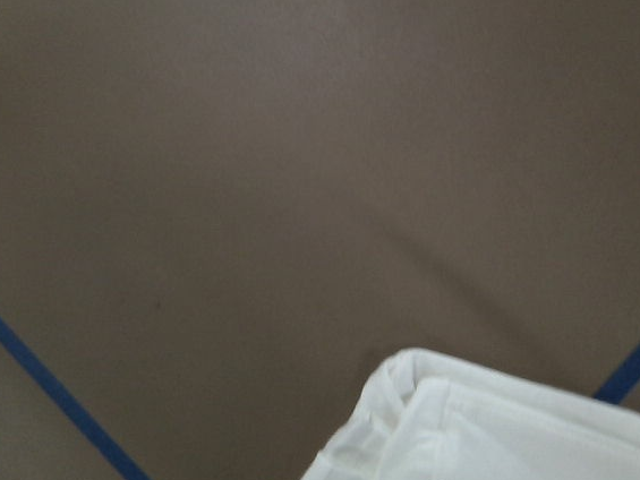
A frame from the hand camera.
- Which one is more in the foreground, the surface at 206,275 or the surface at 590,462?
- the surface at 590,462
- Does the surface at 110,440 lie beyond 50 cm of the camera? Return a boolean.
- false
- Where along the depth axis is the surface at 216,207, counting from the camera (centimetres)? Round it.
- roughly 27 cm
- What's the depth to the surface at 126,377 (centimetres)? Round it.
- roughly 27 cm
